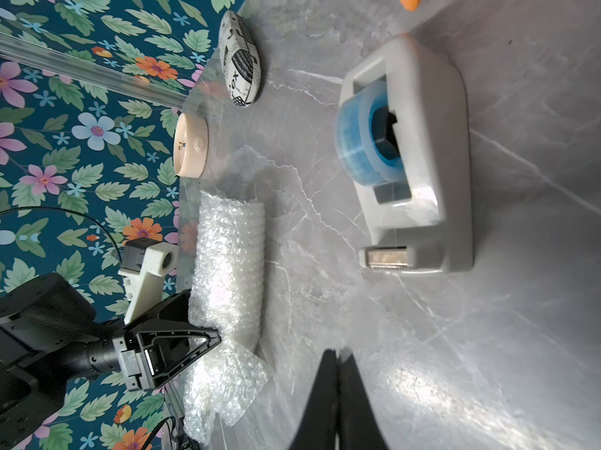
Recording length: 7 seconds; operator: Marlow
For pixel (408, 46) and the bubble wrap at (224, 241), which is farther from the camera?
the bubble wrap at (224, 241)
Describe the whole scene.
A grey marble-patterned surface holds a pale grey tape dispenser with a blue roll, a length of clear bubble wrap, a round peach-coloured item and a black-and-white patterned object. A black and white robot arm reaches in from the left with its gripper at the bubble wrap. Behind it is a dark teal background covered in colourful flowers and leaves.
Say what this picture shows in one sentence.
A robot's wrist camera looks at a grey marbled surface with a tape dispenser, some bubble wrap and a few small items on it, while a black robot gripper reaches in from the side.
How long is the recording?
The recording is 7 seconds long.
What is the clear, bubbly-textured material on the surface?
It is bubble wrap.
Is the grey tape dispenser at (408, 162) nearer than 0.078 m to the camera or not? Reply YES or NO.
NO
